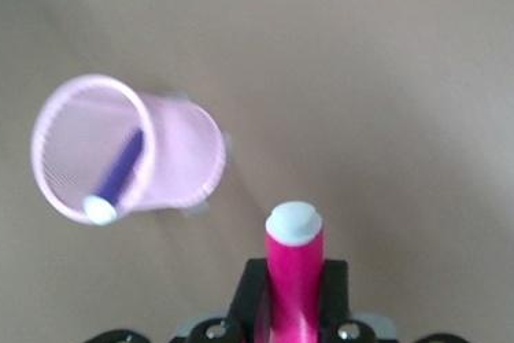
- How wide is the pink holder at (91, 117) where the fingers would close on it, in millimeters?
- 81 mm
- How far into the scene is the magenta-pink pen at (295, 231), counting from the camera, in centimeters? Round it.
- 14 cm
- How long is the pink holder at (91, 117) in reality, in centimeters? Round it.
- 13 cm
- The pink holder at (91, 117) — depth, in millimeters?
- 352 mm
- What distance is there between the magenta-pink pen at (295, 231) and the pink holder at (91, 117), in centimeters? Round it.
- 26 cm
